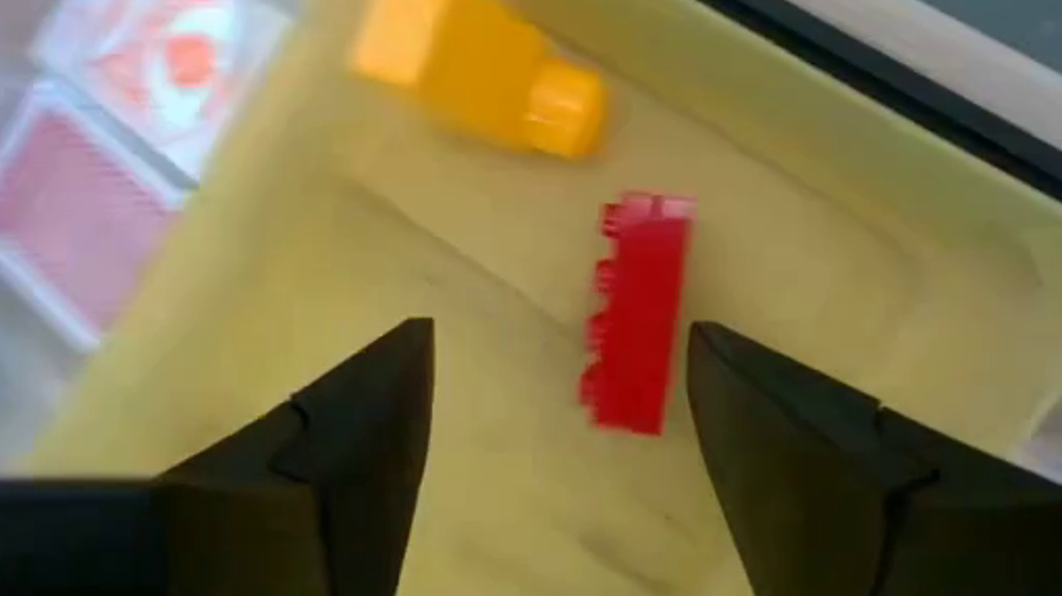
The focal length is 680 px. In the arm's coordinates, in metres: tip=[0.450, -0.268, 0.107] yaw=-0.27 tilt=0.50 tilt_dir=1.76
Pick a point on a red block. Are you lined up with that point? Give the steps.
Red block: pixel (636, 312)
Where the gripper would land: (603, 325)
Gap right in the image ≈ 0.009 m
Gap up in the image ≈ 0.004 m
Image right, in the arm's axes = (cos(yaw), sin(yaw)) = (cos(-0.27), sin(-0.27)) = (0.964, -0.267)
Image up, in the arm's axes = (-sin(yaw), cos(yaw)) = (0.267, 0.964)
Move = gap right × image right + gap up × image up = 0.009 × (0.964, -0.267) + 0.004 × (0.267, 0.964) = (0.010, 0.001) m
Goal = tip + move = (0.450, -0.268) + (0.010, 0.001) = (0.460, -0.267) m
Distance to move = √(0.010² + 0.001²) = 0.010 m
Lined up (within 0.02 m)? 0.010 < 0.02, so yes
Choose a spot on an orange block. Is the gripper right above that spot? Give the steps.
Orange block: pixel (472, 59)
Where the gripper would land: (603, 325)
Gap right in the image ≈ -0.030 m
Gap up in the image ≈ 0.068 m
Image right, in the arm's axes = (cos(yaw), sin(yaw)) = (cos(-0.27), sin(-0.27)) = (0.964, -0.267)
Image up, in the arm's axes = (-sin(yaw), cos(yaw)) = (0.267, 0.964)
Move = gap right × image right + gap up × image up = -0.030 × (0.964, -0.267) + 0.068 × (0.267, 0.964) = (-0.011, 0.074) m
Goal = tip + move = (0.450, -0.268) + (-0.011, 0.074) = (0.439, -0.194) m
Distance to move = √((-0.011)² + 0.074²) = 0.075 m
Lined up (within 0.02 m)? 0.075 ≥ 0.02, so no
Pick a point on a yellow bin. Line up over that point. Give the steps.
Yellow bin: pixel (915, 250)
Where the gripper would land: (603, 325)
Gap right in the image ≈ 0.085 m
Gap up in the image ≈ 0.022 m
Image right, in the arm's axes = (cos(yaw), sin(yaw)) = (cos(-0.27), sin(-0.27)) = (0.964, -0.267)
Image up, in the arm's axes = (-sin(yaw), cos(yaw)) = (0.267, 0.964)
Move = gap right × image right + gap up × image up = 0.085 × (0.964, -0.267) + 0.022 × (0.267, 0.964) = (0.088, -0.001) m
Goal = tip + move = (0.450, -0.268) + (0.088, -0.001) = (0.538, -0.269) m
Distance to move = √(0.088² + (-0.001)²) = 0.088 m
Lined up before the move (within 0.02 m)? 0.088 ≥ 0.02, so no
